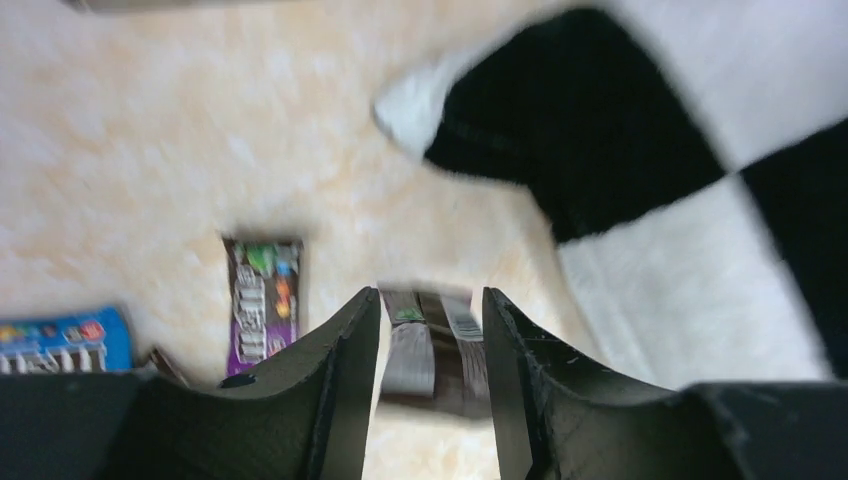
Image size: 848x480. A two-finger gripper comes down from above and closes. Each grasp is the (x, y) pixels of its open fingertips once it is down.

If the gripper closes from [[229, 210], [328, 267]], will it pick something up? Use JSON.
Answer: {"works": false, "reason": "slips"}

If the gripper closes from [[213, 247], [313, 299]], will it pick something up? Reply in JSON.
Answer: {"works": true}

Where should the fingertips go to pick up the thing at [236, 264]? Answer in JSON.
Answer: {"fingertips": [[220, 302], [315, 305]]}

